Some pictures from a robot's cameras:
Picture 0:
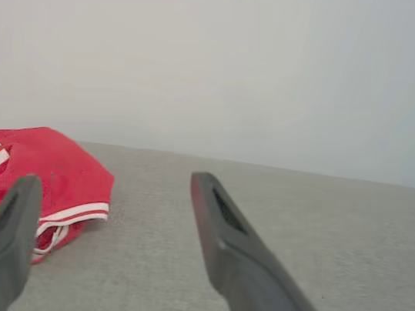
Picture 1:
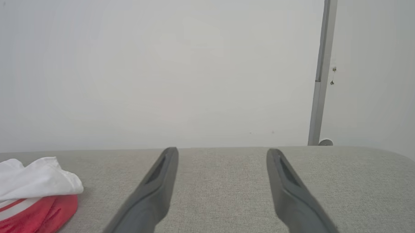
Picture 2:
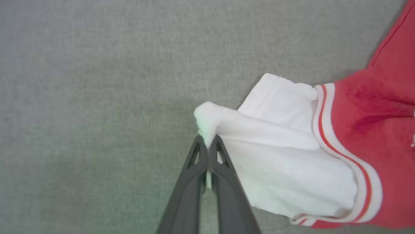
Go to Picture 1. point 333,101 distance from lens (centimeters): 63.2
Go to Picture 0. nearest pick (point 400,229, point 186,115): point 400,229
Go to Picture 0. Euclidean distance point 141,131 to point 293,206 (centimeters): 30.8
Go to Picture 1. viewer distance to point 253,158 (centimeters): 41.5
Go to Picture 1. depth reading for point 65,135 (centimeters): 67.7
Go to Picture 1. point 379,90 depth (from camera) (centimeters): 60.9
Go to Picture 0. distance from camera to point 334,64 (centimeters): 60.4
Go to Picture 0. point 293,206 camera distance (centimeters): 38.9
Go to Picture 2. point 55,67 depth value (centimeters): 14.9
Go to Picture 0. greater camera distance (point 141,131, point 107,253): point 141,131
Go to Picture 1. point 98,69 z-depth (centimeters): 59.8
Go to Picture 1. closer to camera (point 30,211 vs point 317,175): point 30,211
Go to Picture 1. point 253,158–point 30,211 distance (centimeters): 32.5
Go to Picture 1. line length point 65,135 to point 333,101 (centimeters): 78.8
